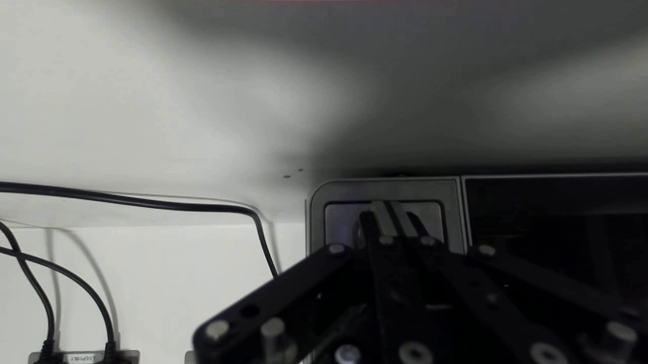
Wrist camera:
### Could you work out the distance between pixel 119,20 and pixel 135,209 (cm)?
They're about 30.0 cm apart.

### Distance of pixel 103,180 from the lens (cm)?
It's 22.8 cm away.

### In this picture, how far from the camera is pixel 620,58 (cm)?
Somewhere near 10.3 cm.

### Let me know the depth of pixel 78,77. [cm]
Maybe 10.6 cm.

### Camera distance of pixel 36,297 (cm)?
46.6 cm, roughly.

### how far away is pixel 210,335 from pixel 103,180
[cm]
My estimate is 18.9 cm.

